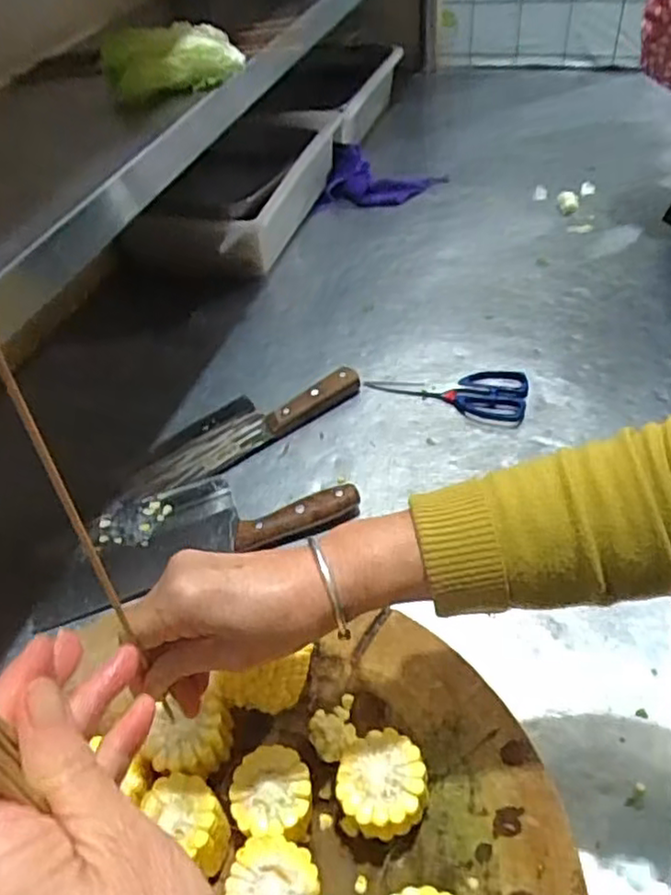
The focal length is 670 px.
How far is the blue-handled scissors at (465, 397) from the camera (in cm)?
76.8
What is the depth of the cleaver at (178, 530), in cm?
65.8
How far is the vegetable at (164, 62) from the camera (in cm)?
67.7
